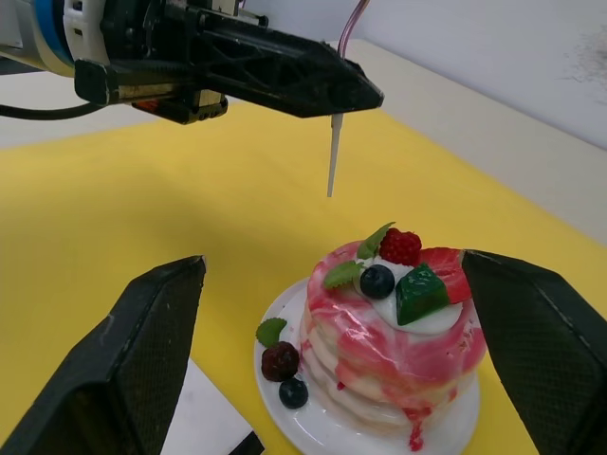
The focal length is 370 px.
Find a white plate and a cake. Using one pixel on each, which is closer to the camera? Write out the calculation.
White plate: pixel (317, 431), depth: about 17.0 cm
Cake: pixel (393, 348), depth: about 14.6 cm
Depths: 14.6 < 17.0
Closer to the camera: cake
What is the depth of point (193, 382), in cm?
18.5
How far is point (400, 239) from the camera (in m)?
0.163
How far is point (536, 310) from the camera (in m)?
0.069
